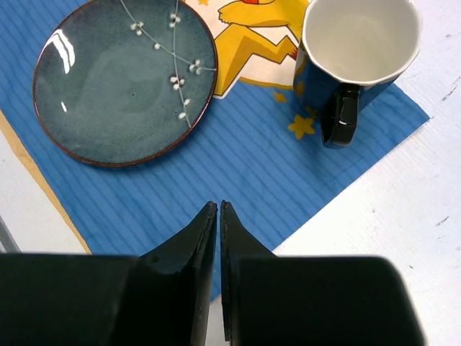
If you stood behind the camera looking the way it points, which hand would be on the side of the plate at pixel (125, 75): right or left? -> left
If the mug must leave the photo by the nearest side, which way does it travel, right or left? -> right
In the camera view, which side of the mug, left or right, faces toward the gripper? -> left
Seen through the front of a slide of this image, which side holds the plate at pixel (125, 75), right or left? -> left
